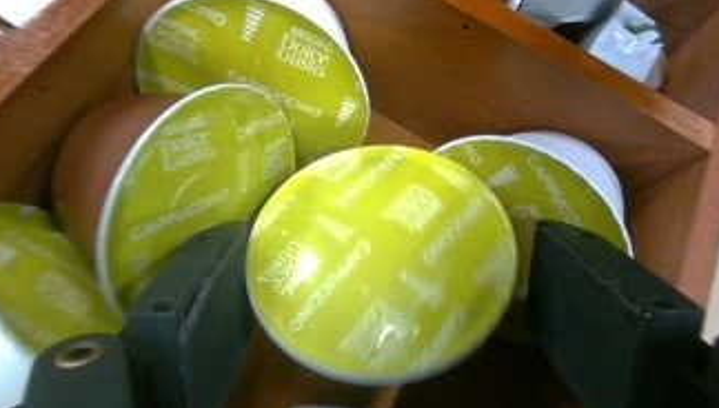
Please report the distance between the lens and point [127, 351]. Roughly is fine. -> Roughly 6 cm from the viewpoint.
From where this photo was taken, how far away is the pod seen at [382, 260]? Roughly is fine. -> Roughly 8 cm.
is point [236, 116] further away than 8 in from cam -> no
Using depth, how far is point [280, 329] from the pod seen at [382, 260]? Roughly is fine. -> Roughly 2 cm in a straight line.
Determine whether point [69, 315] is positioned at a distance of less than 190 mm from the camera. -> yes
